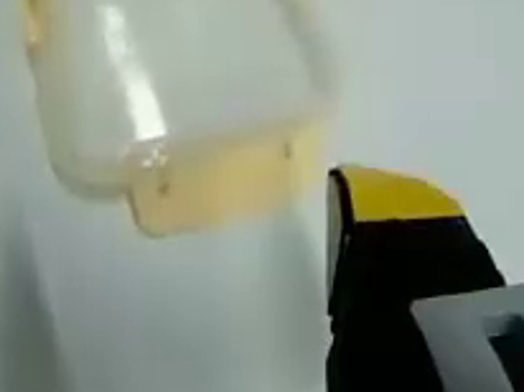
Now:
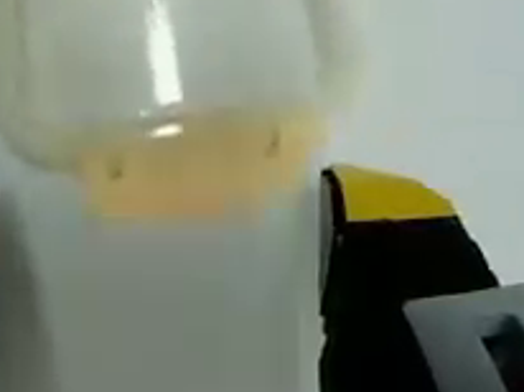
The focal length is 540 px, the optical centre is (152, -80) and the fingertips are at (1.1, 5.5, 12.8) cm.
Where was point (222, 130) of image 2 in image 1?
[241, 146]
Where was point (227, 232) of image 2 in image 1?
[258, 232]
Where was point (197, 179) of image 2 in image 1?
[228, 190]
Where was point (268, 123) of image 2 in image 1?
[279, 138]
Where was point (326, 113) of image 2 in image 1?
[323, 125]
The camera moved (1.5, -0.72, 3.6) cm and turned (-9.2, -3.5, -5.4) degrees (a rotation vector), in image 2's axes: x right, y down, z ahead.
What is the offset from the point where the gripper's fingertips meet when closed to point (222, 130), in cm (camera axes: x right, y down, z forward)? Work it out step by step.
In image 1: (241, 146)
Lens distortion: too large to triangulate
Depth ≈ 14.8 cm
Right of the camera ≈ 2.0 cm
Down from the camera ≈ 6.1 cm
Offset = (right, down, depth) - fingertips = (2.0, 6.1, 14.8) - (1.1, 5.5, 12.8) = (0.9, 0.6, 2.0) cm
If I closed now, would that point be between the fingertips? no
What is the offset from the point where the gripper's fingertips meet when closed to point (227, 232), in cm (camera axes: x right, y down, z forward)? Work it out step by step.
In image 1: (258, 232)
Lens distortion: large, but it mostly cancels out here
Corrected for the turn = (258, 232) rotated by (9.2, 3.5, 5.4) degrees = (259, 138)
Disparity in y = 138 - 232 = -94 px
Pixels from centre = 138 - (-80) = 218 px
Depth = (focal length · move down - pixels from centre · move ahead) / disparity = (540 · (-0.72) - 218 · 3.6) / (-94) = (-388.8 - 784.8) / (-94) = -1173.6 / (-94) = 12.5 cm
Right of the camera ≈ 2.0 cm
Down from the camera ≈ 8.3 cm
Offset = (right, down, depth) - fingertips = (2.0, 8.3, 12.5) - (1.1, 5.5, 12.8) = (0.9, 2.8, -0.3) cm
If I closed now, would that point be between the fingertips? no
